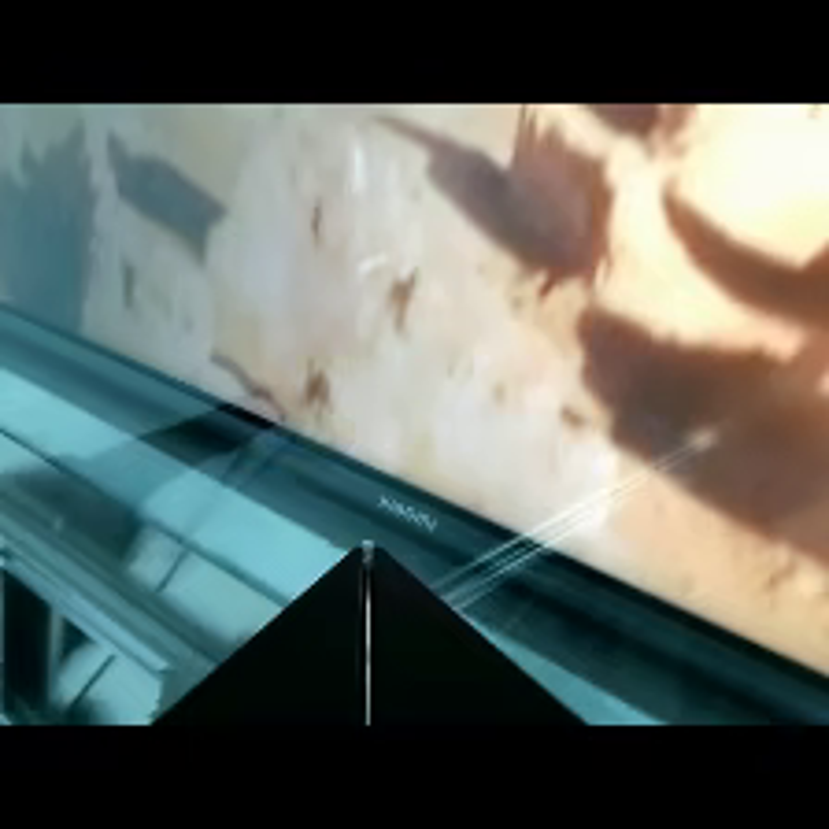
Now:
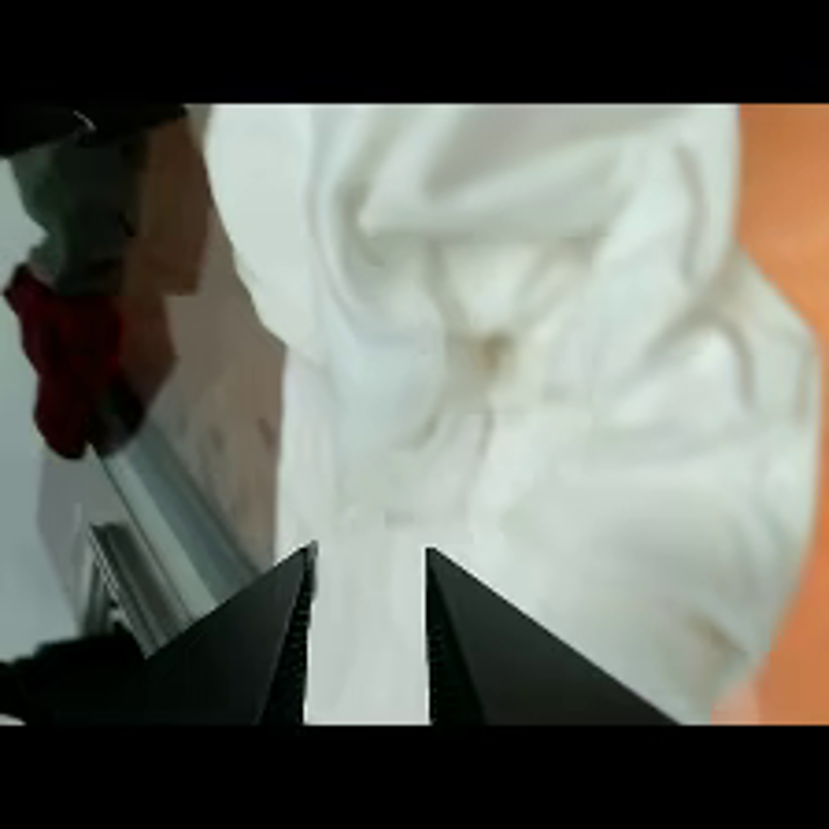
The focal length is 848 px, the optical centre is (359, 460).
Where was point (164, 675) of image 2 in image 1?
on the gripper
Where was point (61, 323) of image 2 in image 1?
out of view
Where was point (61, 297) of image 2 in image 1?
out of view
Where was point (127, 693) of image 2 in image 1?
on the gripper
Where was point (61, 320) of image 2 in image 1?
out of view
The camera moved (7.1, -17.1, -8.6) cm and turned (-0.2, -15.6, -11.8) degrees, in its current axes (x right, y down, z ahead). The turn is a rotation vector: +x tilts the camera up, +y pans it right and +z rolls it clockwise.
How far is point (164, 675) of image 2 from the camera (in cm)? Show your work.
In image 1: it moves with the camera, so can't triangulate
Depth by eye ≈ 15.1 cm
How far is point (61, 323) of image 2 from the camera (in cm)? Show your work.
In image 1: out of view, so can't triangulate
Depth by eye ≈ 77.8 cm
